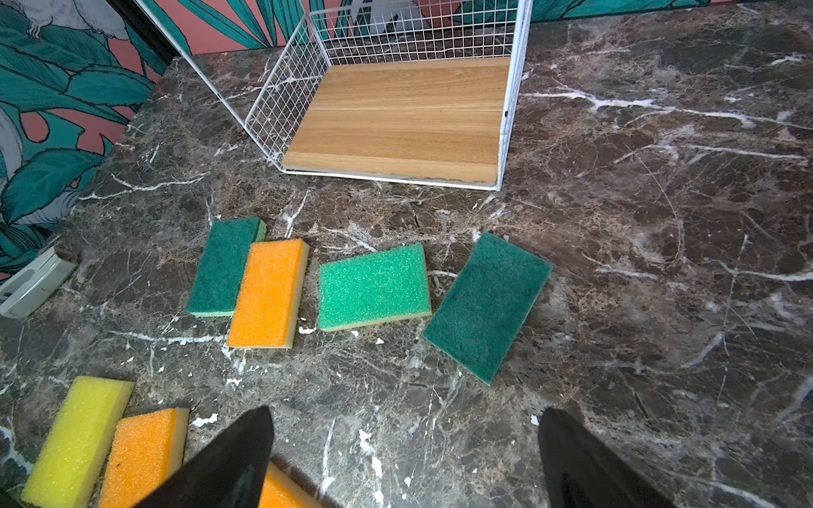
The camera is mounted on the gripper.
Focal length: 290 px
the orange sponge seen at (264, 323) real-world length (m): 0.115
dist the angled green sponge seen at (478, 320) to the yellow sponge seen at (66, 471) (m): 0.450
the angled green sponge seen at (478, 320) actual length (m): 0.113
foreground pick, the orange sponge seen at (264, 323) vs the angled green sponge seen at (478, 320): angled green sponge
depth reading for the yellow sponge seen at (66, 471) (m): 0.297
